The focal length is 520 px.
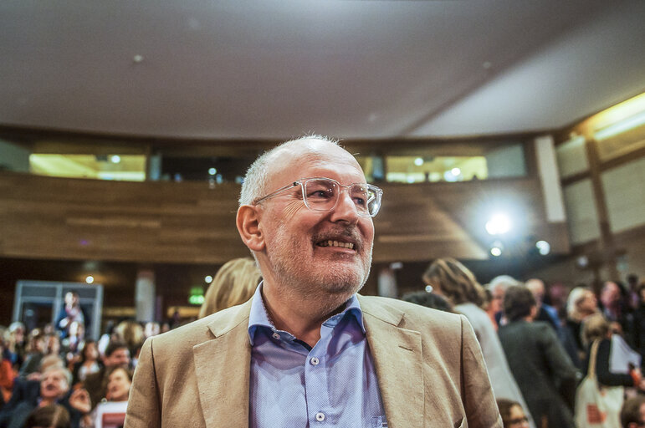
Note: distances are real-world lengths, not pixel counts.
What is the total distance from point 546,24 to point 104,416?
669cm

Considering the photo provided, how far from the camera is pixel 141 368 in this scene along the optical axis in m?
1.09

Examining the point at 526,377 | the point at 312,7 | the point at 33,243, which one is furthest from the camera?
the point at 33,243

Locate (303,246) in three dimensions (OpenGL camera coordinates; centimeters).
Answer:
(-4, -7, -113)

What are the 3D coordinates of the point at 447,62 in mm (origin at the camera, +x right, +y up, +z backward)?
(1766, 2137, -7266)

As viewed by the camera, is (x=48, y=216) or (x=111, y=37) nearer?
(x=111, y=37)

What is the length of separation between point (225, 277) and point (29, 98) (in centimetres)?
737

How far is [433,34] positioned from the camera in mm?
6609

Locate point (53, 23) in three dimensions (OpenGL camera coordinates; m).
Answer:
(-3.19, 2.25, -6.11)

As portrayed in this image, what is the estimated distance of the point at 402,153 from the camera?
10.0 metres

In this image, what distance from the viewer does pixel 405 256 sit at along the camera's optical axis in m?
9.22

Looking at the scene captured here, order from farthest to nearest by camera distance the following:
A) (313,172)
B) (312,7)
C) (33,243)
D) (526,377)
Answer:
(33,243), (312,7), (526,377), (313,172)

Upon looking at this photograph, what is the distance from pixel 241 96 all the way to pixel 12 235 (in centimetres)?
439

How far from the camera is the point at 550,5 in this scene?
20.3 ft

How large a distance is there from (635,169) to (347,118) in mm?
4773

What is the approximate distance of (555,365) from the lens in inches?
115

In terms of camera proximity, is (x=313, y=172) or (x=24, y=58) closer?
(x=313, y=172)

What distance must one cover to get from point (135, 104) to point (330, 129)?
3303 mm

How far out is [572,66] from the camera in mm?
7586

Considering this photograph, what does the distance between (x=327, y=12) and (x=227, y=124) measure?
140 inches

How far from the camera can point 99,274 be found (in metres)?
9.24

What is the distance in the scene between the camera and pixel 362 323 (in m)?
1.14
